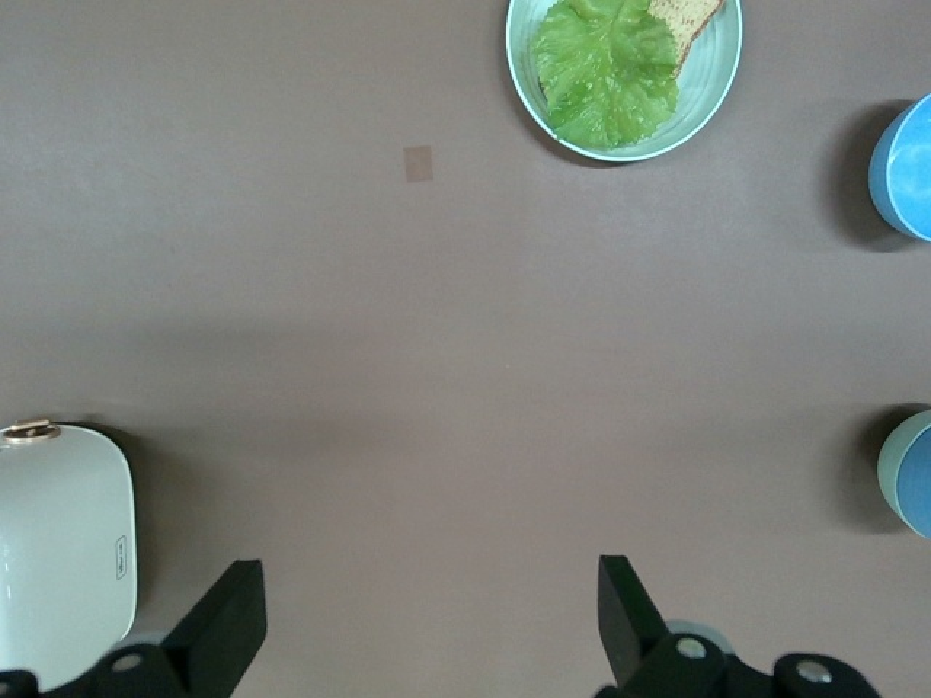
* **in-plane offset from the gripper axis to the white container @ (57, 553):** 30 centimetres left; 11 centimetres down.
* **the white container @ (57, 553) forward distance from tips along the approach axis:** 25 centimetres.
